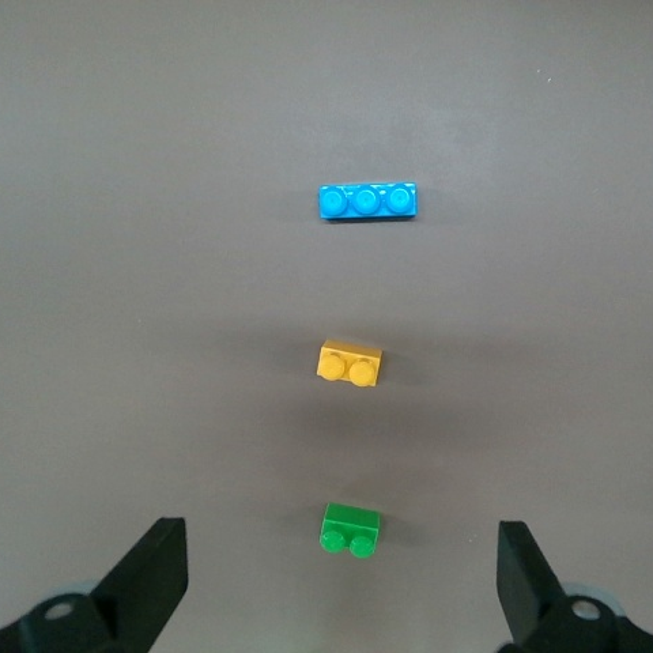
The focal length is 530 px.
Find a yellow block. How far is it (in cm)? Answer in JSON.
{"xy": [348, 363], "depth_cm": 54.6}
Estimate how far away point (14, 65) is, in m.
0.528
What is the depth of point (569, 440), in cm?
59.5
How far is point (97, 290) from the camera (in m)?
0.574
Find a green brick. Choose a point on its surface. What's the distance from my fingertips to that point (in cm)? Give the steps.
Where the fingertips would meet: pixel (345, 531), depth ≈ 16.4 cm
Green brick: pixel (351, 529), depth ≈ 58.0 cm
Ahead = object depth - fingertip depth = 58.0 - 16.4 = 41.6 cm
Right of the fingertips ≈ -1.9 cm
Down from the fingertips ≈ 15.5 cm
Distance = sqrt(ahead^2 + right^2 + down^2) = sqrt(41.6^2 + (-1.9)^2 + 15.5^2) = 44.4 cm
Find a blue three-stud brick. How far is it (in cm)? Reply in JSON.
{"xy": [367, 203], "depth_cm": 50.0}
